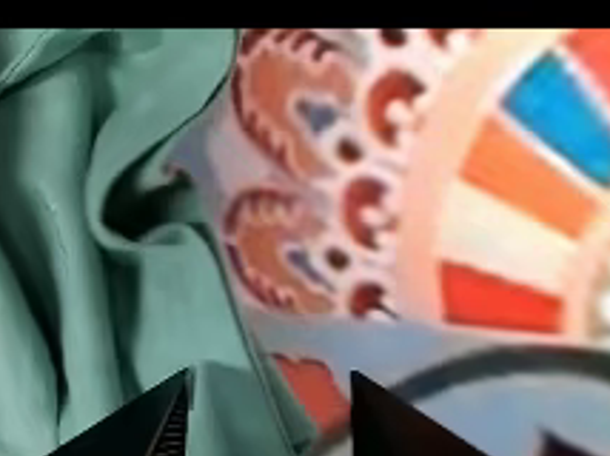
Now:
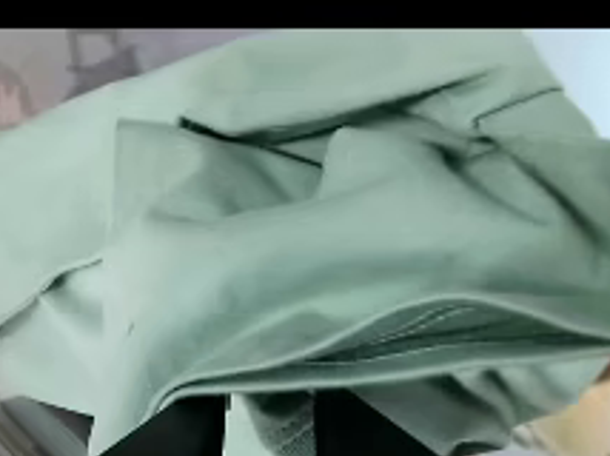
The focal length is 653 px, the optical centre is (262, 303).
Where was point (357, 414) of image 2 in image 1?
on the gripper
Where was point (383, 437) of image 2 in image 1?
on the gripper
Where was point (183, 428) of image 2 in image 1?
on the gripper
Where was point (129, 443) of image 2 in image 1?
on the gripper
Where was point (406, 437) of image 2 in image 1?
on the gripper
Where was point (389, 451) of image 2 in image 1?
on the gripper
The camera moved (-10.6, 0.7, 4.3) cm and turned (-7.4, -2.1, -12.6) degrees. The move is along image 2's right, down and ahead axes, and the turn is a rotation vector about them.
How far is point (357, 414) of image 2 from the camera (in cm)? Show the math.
Same point in image 1: it moves with the camera, so can't triangulate
Depth by eye ≈ 13.6 cm
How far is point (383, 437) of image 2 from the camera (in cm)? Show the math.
Same point in image 1: it moves with the camera, so can't triangulate
Depth by eye ≈ 12.4 cm
